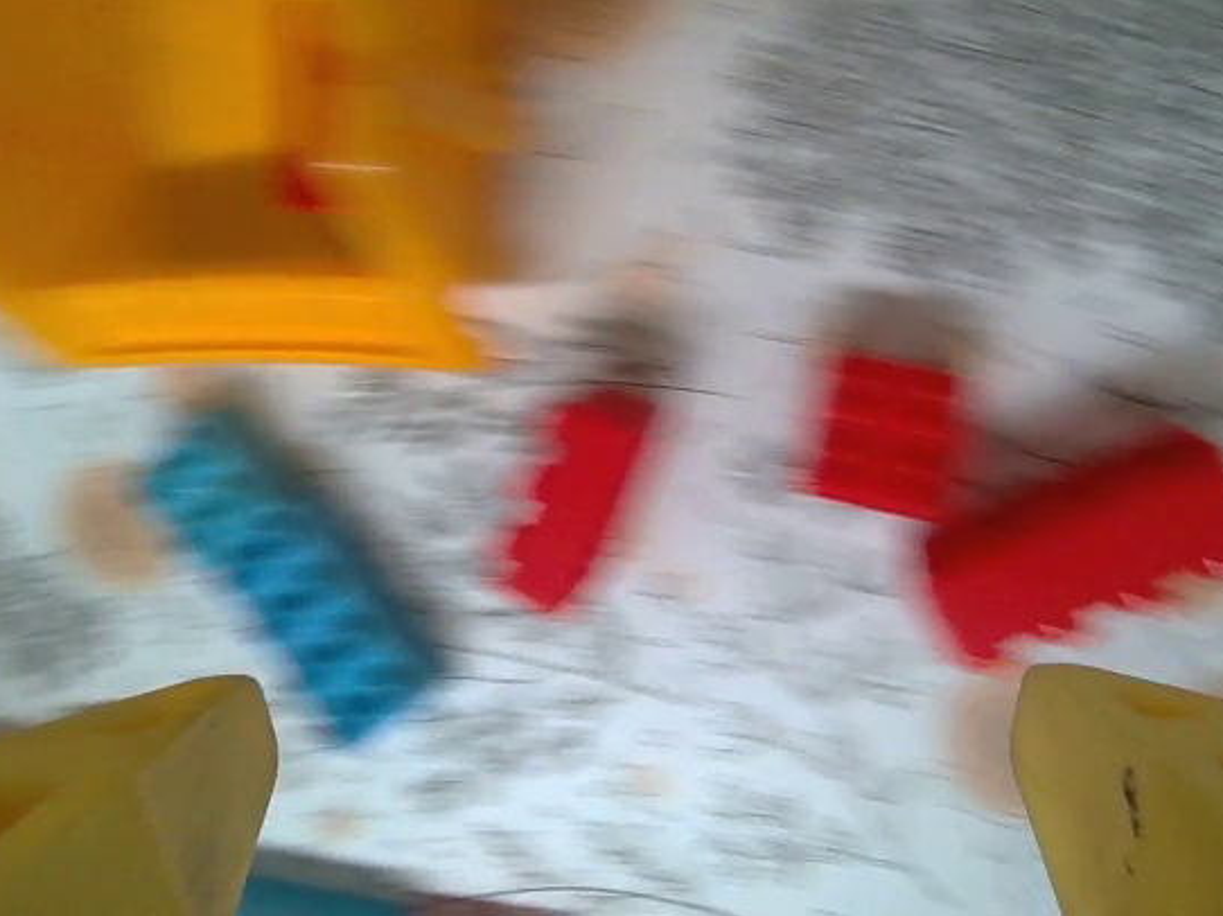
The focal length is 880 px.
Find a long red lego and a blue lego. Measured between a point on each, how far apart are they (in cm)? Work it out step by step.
Long red lego: pixel (1154, 511), depth ≈ 17.3 cm
Blue lego: pixel (256, 524), depth ≈ 22.8 cm
Offset in the image plane ≈ 20.1 cm
Depth offset = 22.8 - 17.3 = 5.5 cm
Total distance = sqrt(offset in the image plane^2 + depth offset^2) = sqrt(20.1^2 + 5.5^2) = 20.8 cm
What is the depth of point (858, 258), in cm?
20.0
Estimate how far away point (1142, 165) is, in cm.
18.2
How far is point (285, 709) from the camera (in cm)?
25.8
